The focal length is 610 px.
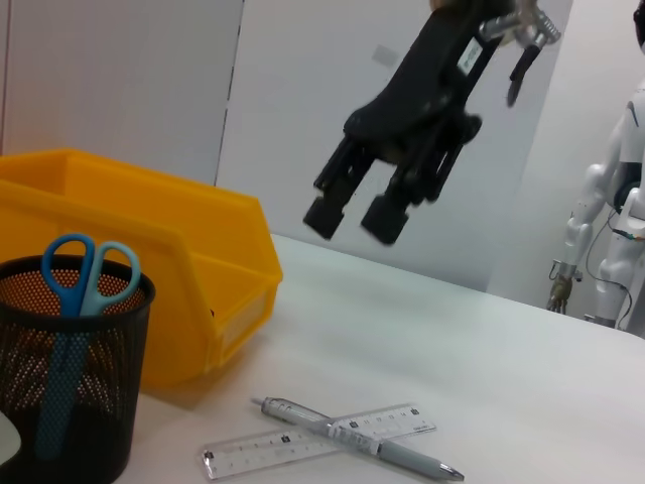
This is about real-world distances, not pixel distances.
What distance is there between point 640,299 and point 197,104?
1622 millimetres

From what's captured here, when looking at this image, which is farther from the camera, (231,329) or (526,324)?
(526,324)

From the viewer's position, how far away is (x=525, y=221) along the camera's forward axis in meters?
2.308

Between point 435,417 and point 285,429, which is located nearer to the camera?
point 285,429

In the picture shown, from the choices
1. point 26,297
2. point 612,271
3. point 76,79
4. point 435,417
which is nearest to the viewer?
point 26,297

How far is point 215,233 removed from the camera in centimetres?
51.8

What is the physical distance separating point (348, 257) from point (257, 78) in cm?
26.7

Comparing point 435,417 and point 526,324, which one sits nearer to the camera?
point 435,417

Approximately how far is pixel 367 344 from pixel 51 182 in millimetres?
312

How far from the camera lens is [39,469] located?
304 millimetres

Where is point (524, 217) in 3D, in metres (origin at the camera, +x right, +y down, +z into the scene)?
(0.782, -0.102, 2.307)

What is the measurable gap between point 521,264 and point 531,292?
4.49 inches

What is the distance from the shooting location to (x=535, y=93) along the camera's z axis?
74.1cm

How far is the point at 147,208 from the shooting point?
0.527 metres

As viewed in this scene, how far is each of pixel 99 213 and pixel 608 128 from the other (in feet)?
6.991

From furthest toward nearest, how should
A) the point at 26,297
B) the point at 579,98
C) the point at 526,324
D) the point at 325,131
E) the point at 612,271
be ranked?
the point at 579,98
the point at 612,271
the point at 325,131
the point at 526,324
the point at 26,297

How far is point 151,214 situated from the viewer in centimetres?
52.7

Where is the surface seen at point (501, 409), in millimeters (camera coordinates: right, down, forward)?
(151, 135, 503)

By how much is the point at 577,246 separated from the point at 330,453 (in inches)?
74.67

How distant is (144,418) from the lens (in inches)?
15.55

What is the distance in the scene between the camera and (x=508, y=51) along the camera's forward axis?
73.6 centimetres

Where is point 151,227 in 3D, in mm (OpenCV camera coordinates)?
(-103, -11, 386)

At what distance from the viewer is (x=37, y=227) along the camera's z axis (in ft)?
1.353
